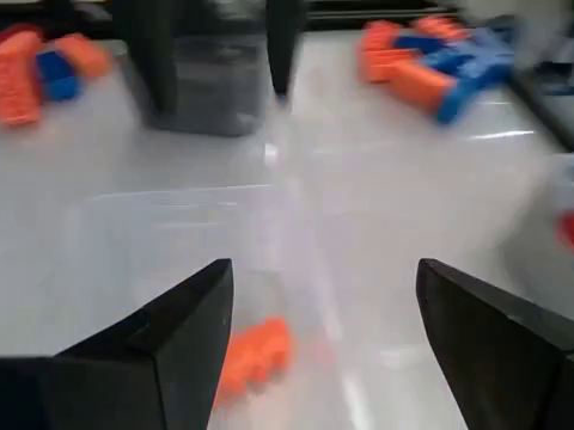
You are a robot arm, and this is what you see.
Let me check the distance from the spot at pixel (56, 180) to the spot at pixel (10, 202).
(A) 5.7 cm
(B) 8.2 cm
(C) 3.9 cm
(C) 3.9 cm
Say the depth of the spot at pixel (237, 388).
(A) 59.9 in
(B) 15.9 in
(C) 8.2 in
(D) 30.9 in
(C) 8.2 in
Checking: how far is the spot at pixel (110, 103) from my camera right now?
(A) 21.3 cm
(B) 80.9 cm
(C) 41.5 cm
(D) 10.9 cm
(C) 41.5 cm
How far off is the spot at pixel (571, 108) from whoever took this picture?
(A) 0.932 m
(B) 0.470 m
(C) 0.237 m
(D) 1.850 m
(D) 1.850 m
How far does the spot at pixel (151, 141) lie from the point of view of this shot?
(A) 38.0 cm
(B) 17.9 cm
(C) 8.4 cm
(A) 38.0 cm
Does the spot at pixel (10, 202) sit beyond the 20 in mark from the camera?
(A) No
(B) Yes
(A) No
